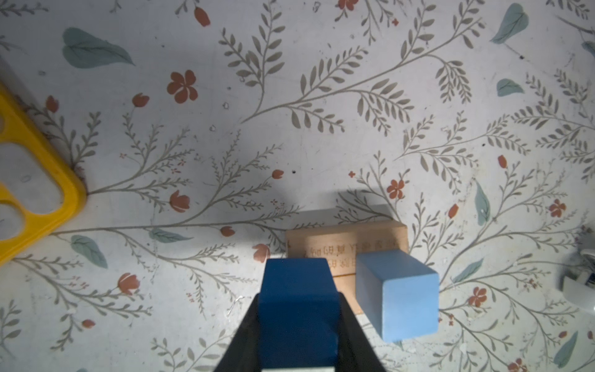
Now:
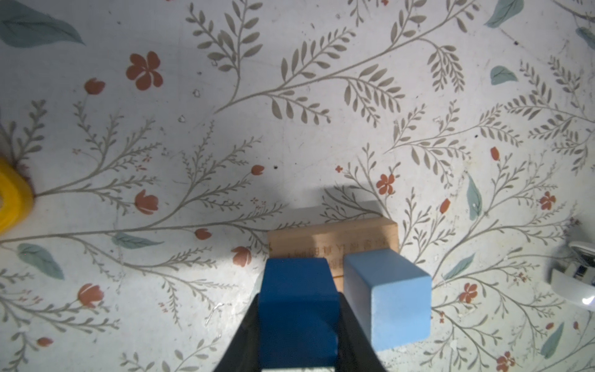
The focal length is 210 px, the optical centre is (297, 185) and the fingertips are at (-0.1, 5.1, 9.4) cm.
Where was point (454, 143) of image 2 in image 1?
[462, 151]
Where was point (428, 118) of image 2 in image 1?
[436, 128]
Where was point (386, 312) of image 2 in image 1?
[395, 305]
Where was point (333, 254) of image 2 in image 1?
[346, 252]
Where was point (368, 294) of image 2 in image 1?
[380, 287]
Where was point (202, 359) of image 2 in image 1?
[223, 347]
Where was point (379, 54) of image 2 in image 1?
[389, 69]
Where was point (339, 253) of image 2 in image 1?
[352, 252]
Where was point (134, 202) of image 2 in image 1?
[169, 201]
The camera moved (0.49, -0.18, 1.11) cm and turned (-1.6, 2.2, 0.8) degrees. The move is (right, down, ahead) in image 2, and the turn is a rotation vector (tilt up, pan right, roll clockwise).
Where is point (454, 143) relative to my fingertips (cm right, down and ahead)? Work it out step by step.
Same point in image 1: (462, 151)
Lens distortion: small
With the camera's turn undone = (462, 151) rotated by (1.6, -2.2, -0.8) degrees = (450, 144)
Disparity in x = 450 - 454 = -4 px, too small to triangulate
Estimated depth ≈ 13.9 cm
Right of the camera = (x - centre x) × depth / focal length = (454 - 297) × 13.9 / 210 = 10.4 cm
Down from the camera = (y - centre y) × depth / focal length = (143 - 185) × 13.9 / 210 = -2.8 cm
Offset = (right, down, depth) - fingertips = (10.4, -2.8, 13.9) - (-0.1, 5.1, 9.4) = (10.5, -7.9, 4.5) cm
Between the fingers? no
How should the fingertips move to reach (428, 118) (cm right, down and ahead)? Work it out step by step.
Same point in image 1: (436, 128)
Lens distortion: small
With the camera's turn undone = (436, 128) rotated by (1.6, -2.2, -0.8) degrees = (425, 121)
Disparity in x = 425 - 428 = -3 px, too small to triangulate
Estimated depth ≈ 13.3 cm
Right of the camera ≈ 8.3 cm
Down from the camera ≈ -4.0 cm
Offset = (right, down, depth) - fingertips = (8.3, -4.0, 13.3) - (-0.1, 5.1, 9.4) = (8.4, -9.1, 3.9) cm
Between the fingers? no
